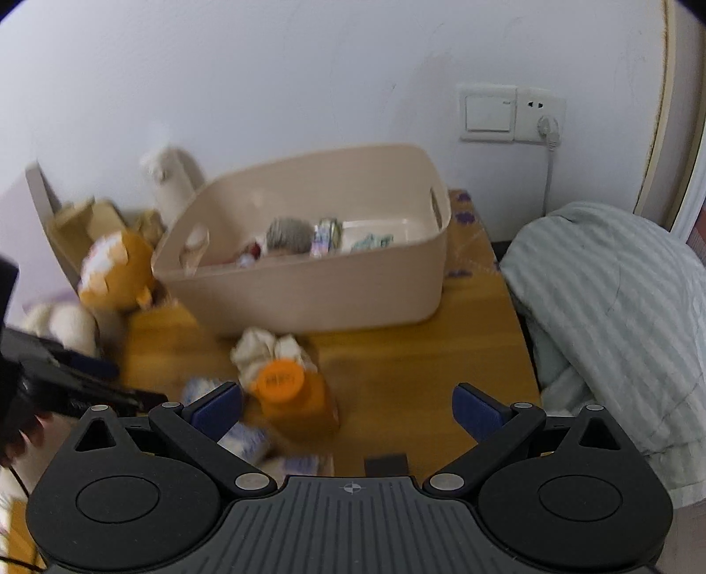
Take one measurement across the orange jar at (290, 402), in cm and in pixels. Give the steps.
Physical size ≈ 5.0 cm
Edges: (263, 416), (326, 385)
Apparent size = √((326 - 263)² + (416 - 385)²) = 70 px
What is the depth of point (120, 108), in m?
0.348
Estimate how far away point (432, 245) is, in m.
0.231
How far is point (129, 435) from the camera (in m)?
0.063
